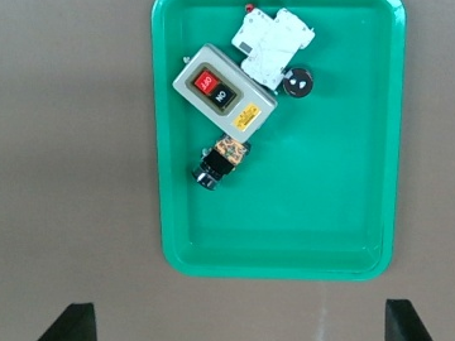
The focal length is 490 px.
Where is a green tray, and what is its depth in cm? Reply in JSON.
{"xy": [283, 233], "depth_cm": 58.5}
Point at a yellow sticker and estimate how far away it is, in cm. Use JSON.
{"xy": [244, 115], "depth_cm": 50.3}
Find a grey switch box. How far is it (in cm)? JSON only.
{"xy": [224, 92], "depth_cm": 49.8}
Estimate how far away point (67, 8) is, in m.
0.541
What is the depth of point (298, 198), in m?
0.574
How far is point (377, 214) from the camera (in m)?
0.562
